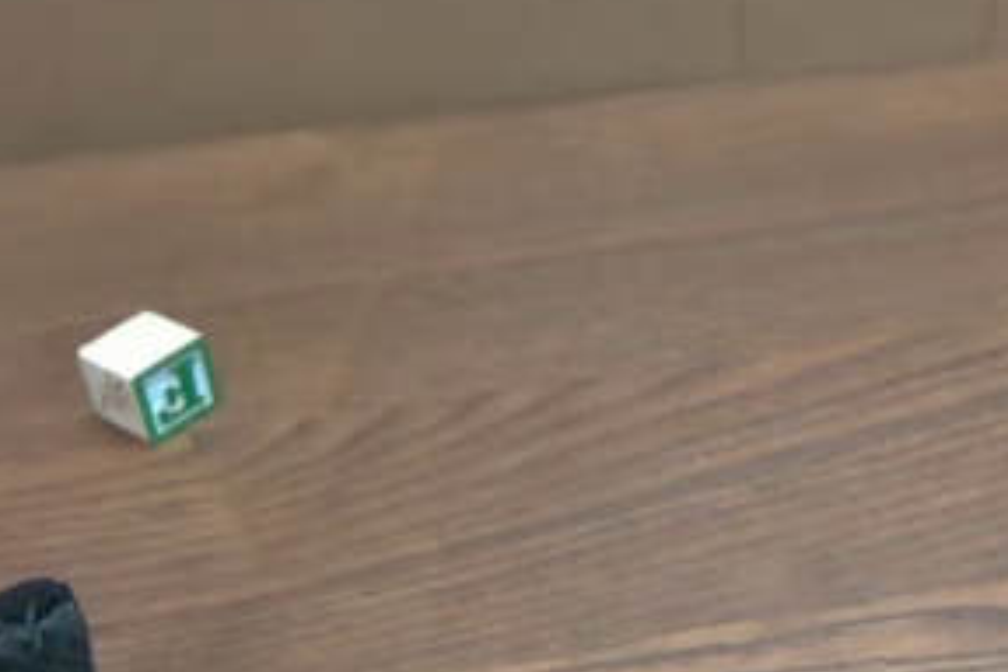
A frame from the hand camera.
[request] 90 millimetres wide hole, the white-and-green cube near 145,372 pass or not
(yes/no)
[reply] Yes
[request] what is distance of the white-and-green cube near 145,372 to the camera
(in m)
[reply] 0.368
